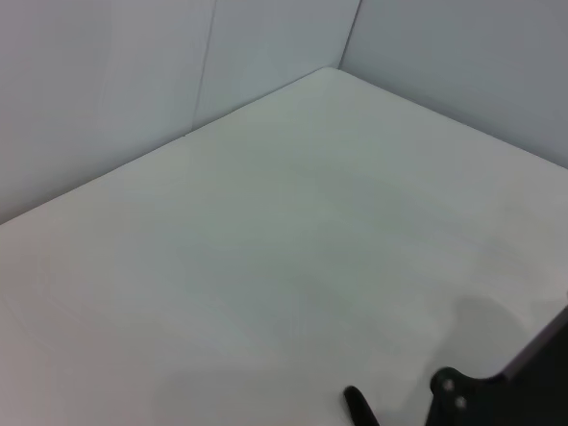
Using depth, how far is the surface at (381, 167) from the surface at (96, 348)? about 0.420 meters
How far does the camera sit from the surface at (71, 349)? about 0.380 meters
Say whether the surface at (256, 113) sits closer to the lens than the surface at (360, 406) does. nope
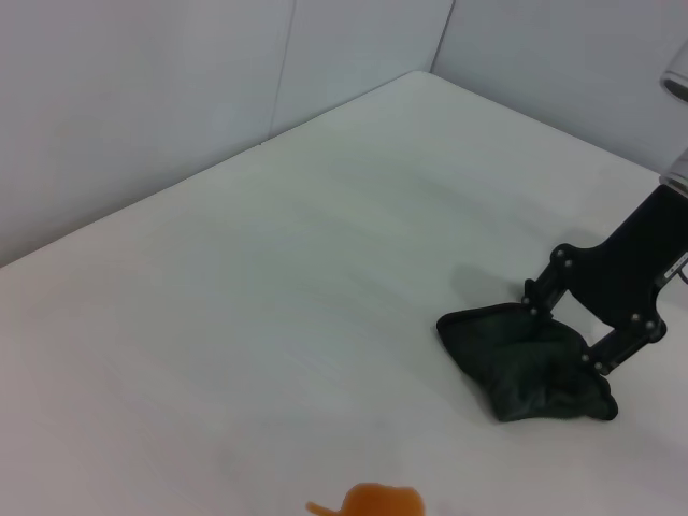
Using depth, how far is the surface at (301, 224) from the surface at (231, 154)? about 0.116 meters
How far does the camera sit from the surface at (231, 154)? about 0.622 meters
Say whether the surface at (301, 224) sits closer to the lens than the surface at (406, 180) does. yep
